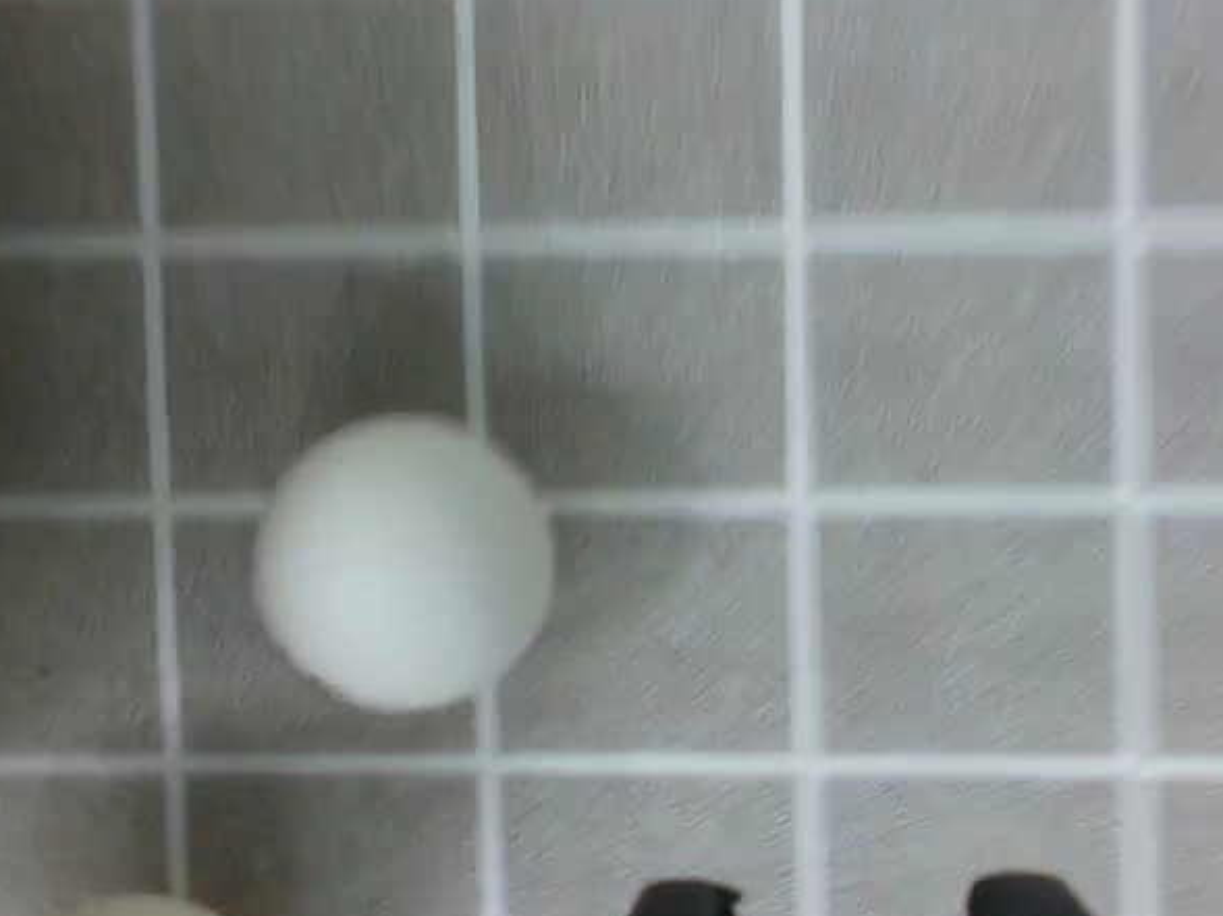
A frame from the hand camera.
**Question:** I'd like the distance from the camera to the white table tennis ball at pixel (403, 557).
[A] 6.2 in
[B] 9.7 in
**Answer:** B

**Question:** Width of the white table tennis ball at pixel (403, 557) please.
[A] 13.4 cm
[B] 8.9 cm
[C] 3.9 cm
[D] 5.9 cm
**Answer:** C

